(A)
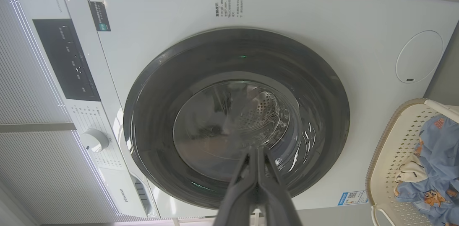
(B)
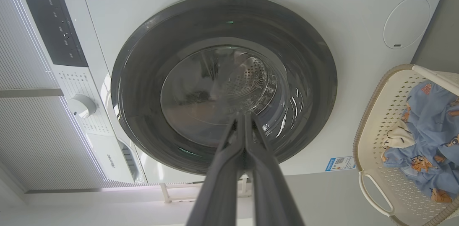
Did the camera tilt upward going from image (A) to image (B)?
No.
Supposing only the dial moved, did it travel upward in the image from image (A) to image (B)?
Yes.
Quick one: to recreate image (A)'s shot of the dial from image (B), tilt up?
Yes.
